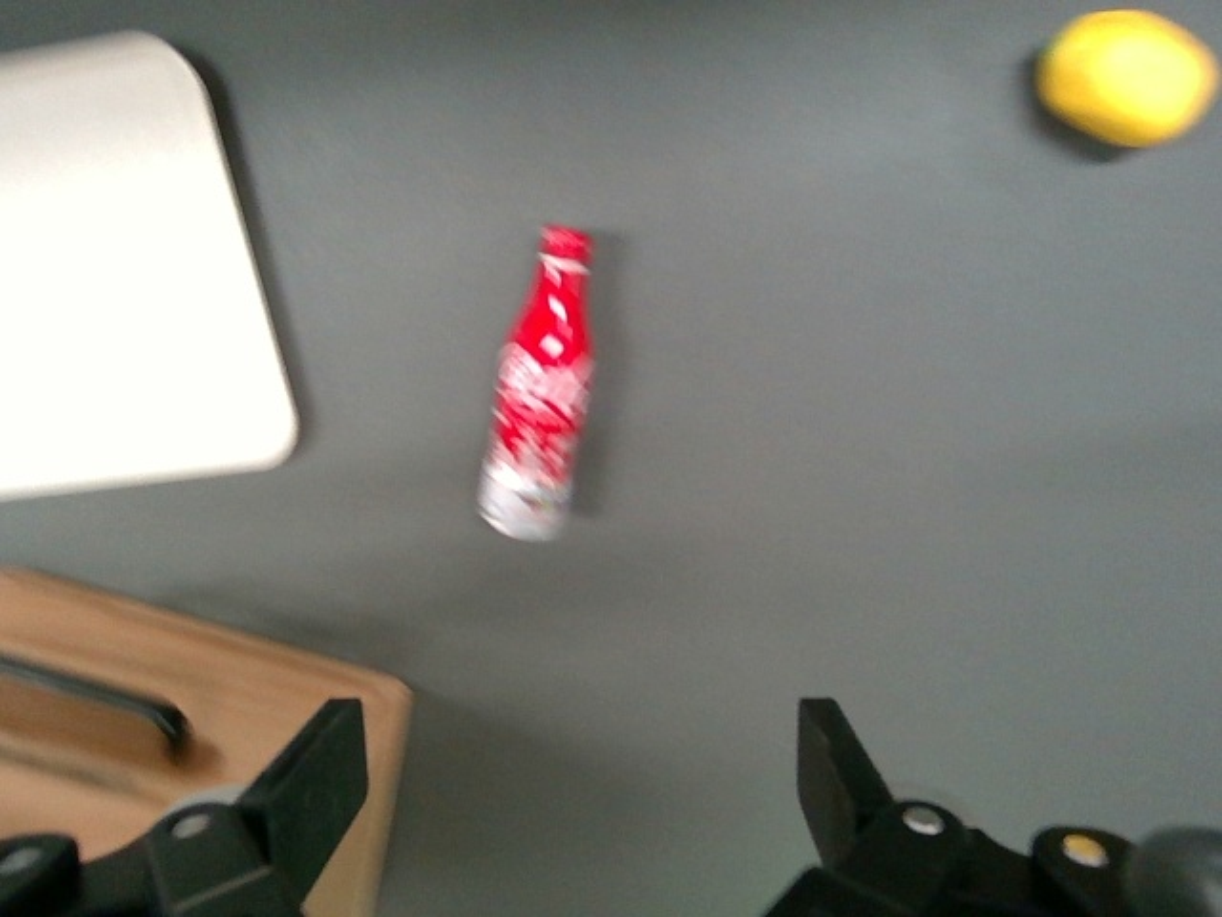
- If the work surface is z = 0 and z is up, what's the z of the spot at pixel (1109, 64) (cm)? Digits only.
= 4.3
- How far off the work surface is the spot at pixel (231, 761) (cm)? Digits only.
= 11.4
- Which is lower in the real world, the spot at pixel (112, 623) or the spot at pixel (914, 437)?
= spot at pixel (914, 437)
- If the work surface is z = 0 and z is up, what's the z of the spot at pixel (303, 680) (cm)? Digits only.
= 2.6
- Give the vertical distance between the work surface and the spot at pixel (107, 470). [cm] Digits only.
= 0.0
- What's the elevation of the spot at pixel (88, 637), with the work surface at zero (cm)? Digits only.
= 4.6
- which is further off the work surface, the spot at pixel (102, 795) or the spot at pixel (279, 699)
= spot at pixel (102, 795)
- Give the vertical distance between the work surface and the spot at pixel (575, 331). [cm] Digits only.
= 3.9
